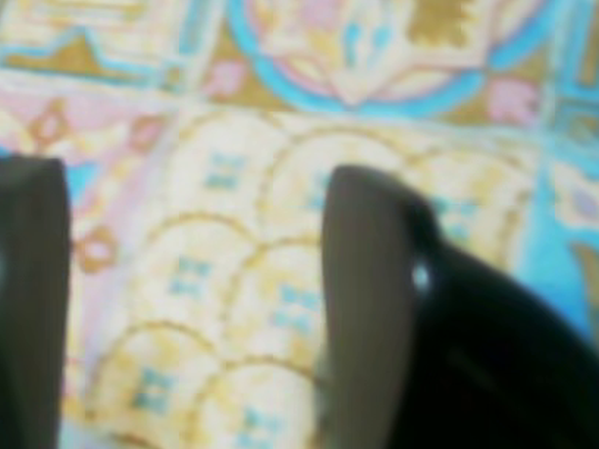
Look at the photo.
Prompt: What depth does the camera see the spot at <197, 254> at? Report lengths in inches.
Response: 7.6 in.

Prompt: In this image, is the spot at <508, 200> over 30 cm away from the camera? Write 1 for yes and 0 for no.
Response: 0

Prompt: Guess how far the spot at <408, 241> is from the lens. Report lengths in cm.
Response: 8.7 cm.

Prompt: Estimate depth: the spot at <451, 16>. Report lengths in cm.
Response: 19.6 cm.

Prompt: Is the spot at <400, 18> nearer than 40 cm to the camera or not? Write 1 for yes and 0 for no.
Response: 1

